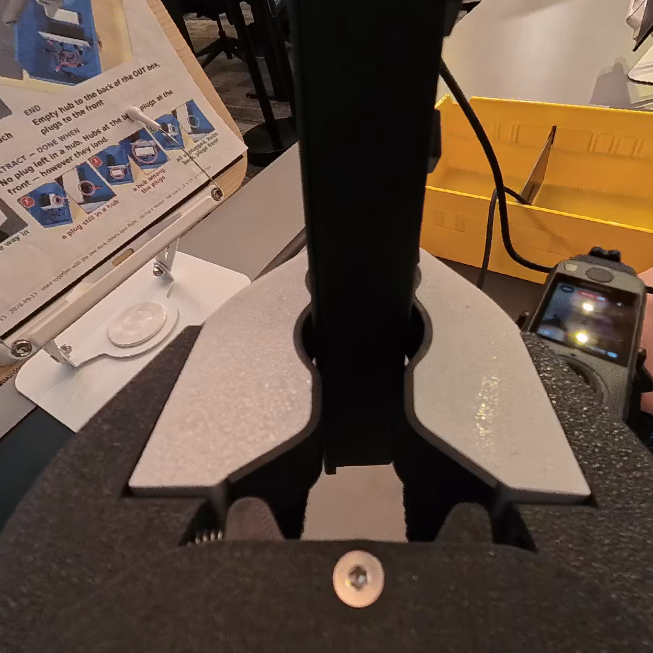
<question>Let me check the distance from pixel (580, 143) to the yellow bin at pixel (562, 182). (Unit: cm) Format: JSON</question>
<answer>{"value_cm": 5.5}</answer>
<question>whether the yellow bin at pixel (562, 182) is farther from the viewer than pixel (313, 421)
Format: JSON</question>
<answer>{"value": true}</answer>
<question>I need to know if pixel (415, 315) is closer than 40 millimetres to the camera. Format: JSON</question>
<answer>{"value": false}</answer>
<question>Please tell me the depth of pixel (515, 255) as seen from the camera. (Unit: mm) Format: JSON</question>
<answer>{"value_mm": 392}</answer>
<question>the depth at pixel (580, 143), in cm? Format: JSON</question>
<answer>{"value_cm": 46.3}</answer>
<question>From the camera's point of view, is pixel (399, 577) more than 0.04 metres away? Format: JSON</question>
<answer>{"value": true}</answer>
